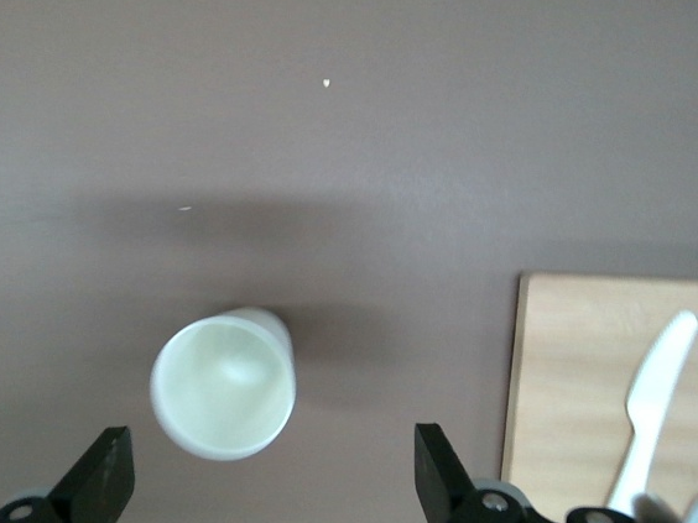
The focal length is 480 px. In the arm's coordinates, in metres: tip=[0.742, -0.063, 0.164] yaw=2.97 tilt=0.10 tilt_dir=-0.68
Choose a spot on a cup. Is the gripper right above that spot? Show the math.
Cup: at (209, 419)
Spot straight below the gripper: (306, 330)
Offset right in the image ≈ -0.052 m
Offset up in the image ≈ -0.040 m
Image right, in the arm's axes = (cos(yaw), sin(yaw)) = (cos(2.97), sin(2.97)) = (-0.985, 0.171)
Image up, in the arm's axes = (-sin(yaw), cos(yaw)) = (-0.171, -0.985)
Move = offset right × image right + offset up × image up = -0.052 × (-0.985, 0.171) + (-0.040) × (-0.171, -0.985) = (0.058, 0.031) m
Target = tip + move = (0.742, -0.063) + (0.058, 0.031) = (0.800, -0.032) m
Length of the move = √(0.058² + 0.031²) = 0.066 m
Lined up (within 0.02 m)? 0.066 ≥ 0.02, so no
